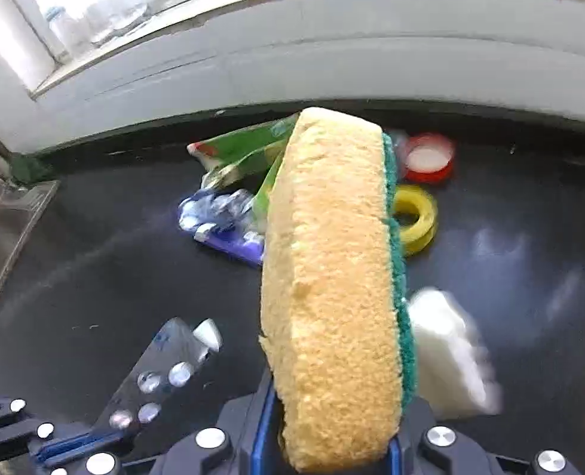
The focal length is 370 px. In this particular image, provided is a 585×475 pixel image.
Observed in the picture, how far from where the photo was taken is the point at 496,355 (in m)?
0.21

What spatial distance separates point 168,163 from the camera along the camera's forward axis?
0.48m

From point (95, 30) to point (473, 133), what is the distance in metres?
0.52

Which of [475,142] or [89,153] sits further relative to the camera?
[89,153]

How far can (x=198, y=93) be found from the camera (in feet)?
1.36

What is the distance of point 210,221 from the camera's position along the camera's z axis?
319 millimetres

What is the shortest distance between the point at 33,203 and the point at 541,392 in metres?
0.84

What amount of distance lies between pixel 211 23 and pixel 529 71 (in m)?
0.30

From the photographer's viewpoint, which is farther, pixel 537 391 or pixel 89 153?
pixel 89 153

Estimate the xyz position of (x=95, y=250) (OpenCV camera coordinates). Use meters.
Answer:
(-0.257, 0.011, 0.428)

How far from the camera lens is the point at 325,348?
70 millimetres

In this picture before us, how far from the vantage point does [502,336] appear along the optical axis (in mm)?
213

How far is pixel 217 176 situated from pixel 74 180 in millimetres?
400

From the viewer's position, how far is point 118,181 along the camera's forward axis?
20.05 inches

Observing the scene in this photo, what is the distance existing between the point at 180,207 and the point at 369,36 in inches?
10.63

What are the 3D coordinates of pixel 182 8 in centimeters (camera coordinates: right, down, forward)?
(-13.7, -28.1, 36.8)

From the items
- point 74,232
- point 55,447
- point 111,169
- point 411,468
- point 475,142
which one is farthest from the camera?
point 111,169

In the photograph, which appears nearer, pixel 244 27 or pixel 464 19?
pixel 464 19

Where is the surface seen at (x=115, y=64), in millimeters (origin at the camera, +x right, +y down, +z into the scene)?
(-235, -232, 405)

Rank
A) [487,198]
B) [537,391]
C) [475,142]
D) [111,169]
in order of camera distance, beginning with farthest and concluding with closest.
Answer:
[111,169] → [475,142] → [487,198] → [537,391]

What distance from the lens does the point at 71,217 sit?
0.51m

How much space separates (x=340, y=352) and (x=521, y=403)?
0.636ft

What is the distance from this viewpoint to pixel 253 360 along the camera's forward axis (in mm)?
267
